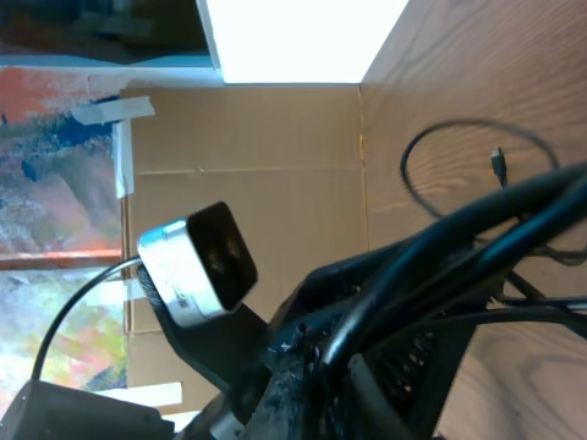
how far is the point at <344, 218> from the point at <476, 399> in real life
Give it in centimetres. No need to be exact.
My estimate is 57 centimetres.
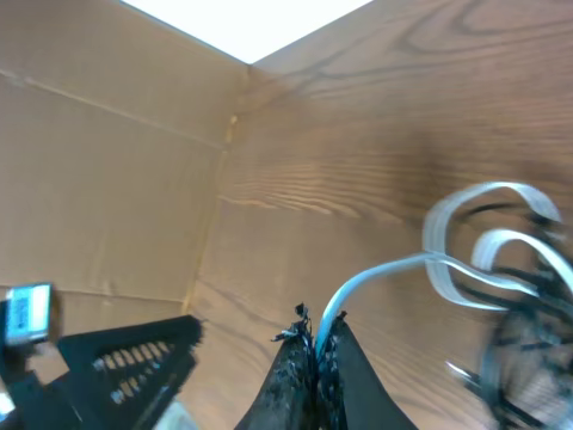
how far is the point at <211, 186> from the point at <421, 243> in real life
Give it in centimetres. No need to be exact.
My estimate is 62 centimetres.
